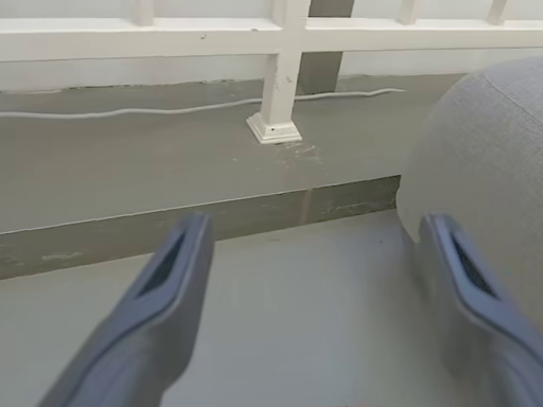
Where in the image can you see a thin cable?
(47, 116)

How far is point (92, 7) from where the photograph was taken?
0.86 meters

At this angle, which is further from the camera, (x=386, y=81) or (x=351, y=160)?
(x=386, y=81)

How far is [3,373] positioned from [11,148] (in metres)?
0.32

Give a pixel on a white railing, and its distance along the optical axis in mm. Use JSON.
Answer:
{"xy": [277, 28], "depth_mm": 722}

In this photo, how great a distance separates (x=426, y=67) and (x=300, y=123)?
0.42 m

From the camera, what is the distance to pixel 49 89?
0.90 meters

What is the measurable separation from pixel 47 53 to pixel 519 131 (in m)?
0.53

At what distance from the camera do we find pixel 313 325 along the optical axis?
2.150 ft

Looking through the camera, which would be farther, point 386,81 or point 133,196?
point 386,81

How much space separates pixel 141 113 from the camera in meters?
0.85

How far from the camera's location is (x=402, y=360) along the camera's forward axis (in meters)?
0.63

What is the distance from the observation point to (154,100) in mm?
893

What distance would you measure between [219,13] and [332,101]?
26.2 cm

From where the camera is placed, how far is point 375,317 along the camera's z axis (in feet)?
2.23

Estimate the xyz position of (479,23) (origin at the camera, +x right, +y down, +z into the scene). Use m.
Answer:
(0.360, -0.312, 0.875)

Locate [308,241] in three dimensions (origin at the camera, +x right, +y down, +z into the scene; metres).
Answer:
(0.055, 0.056, 0.773)

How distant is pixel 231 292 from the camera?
68.1 centimetres

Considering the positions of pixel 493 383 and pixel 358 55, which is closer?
pixel 493 383
